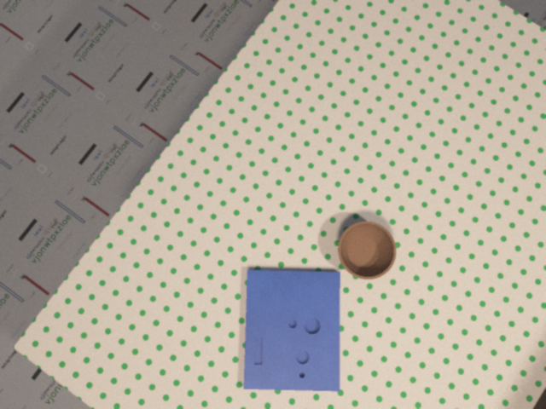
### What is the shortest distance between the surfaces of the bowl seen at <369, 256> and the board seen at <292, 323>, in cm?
around 1.3 centimetres

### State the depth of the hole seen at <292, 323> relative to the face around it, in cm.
around 0.7 centimetres

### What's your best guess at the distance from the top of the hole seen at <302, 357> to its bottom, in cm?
around 0.6 centimetres

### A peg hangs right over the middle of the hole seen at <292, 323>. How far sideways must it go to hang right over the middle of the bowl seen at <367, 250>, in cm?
around 15.1 centimetres

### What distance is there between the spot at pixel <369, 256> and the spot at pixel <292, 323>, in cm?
around 15.3 centimetres

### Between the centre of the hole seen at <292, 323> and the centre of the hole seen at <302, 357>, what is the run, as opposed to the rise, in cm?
around 5.0 centimetres

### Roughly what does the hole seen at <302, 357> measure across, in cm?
around 1.9 centimetres

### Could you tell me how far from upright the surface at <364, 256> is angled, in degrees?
around 90 deg

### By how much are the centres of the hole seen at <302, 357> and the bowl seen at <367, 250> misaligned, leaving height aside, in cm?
around 18.0 centimetres

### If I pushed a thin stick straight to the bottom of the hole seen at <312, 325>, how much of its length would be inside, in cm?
around 0.8 centimetres

